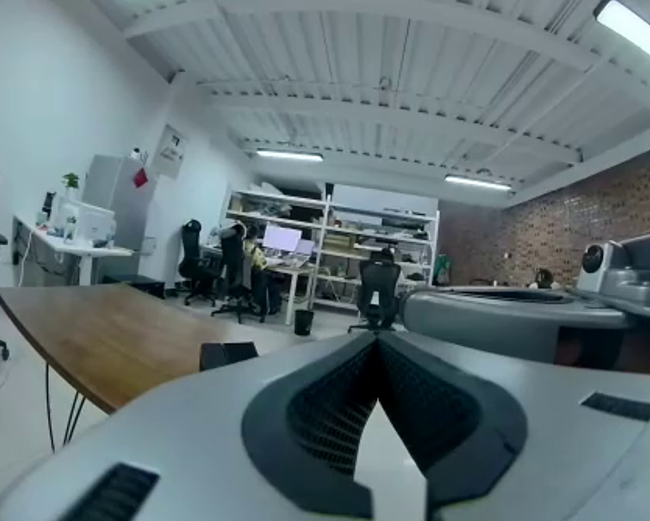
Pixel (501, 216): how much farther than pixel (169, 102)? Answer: Approximately 1.7 m.
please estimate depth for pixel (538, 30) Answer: Approximately 0.7 m.
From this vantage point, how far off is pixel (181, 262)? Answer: Approximately 3.1 m.
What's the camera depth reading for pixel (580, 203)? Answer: Approximately 1.9 m.
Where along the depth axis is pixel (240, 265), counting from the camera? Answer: Approximately 2.7 m.
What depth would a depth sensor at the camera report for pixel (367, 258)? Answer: Approximately 3.8 m.
